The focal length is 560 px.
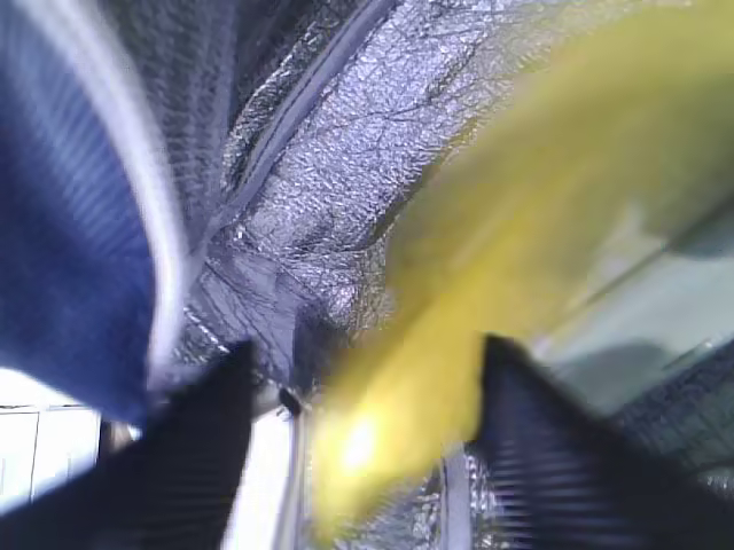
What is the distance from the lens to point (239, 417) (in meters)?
0.10

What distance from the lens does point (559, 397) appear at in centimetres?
9.1

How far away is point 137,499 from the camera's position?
0.07 metres

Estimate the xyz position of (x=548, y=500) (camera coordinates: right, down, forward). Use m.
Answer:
(0.024, 0.033, 0.076)

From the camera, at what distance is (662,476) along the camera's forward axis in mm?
71

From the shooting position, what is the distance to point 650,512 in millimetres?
62

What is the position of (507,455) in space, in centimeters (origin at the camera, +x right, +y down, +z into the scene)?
(2.3, 3.4, 9.5)

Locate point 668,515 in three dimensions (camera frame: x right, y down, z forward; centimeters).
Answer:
(3.2, 2.8, 6.1)

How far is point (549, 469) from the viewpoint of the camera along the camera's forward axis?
0.08 m

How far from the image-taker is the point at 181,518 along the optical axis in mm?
71

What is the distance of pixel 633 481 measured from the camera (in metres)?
0.07

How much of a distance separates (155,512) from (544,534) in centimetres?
5.1

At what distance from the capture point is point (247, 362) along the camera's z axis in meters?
0.11
